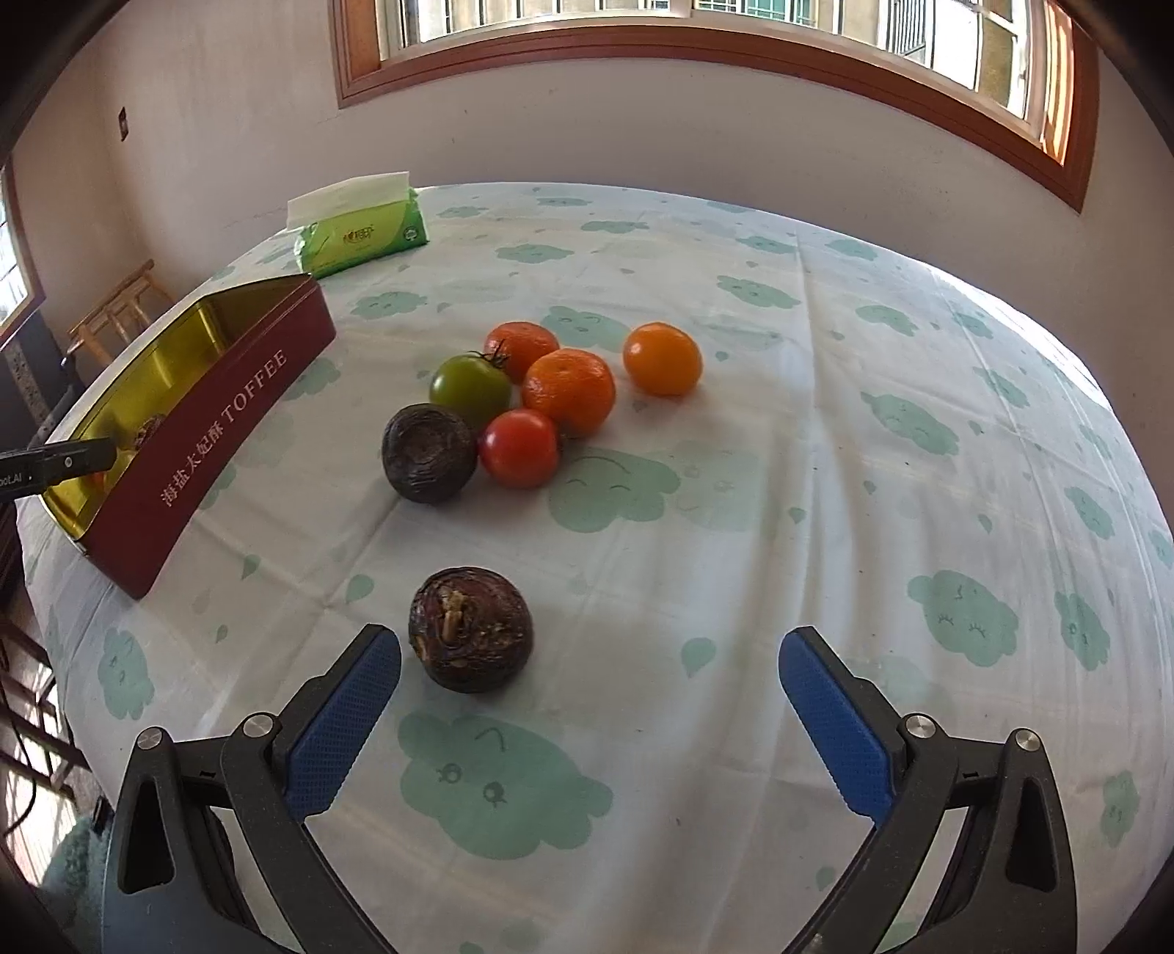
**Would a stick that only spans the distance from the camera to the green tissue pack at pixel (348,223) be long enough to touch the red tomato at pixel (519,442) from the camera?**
Yes

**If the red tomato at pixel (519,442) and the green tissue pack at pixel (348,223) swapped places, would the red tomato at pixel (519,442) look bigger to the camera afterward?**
No

